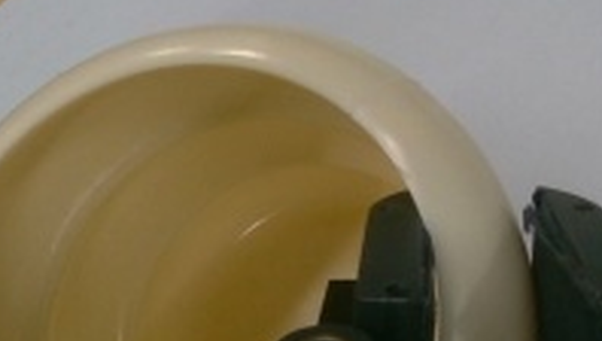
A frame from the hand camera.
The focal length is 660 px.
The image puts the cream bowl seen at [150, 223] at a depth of 16.9 centimeters.
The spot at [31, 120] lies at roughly 12.5 centimeters from the camera.
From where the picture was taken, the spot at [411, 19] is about 23.0 centimeters away.
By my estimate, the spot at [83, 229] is 15.4 centimeters from the camera.
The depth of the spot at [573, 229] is 8.5 centimeters.
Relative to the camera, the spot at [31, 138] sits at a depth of 12.7 centimeters.
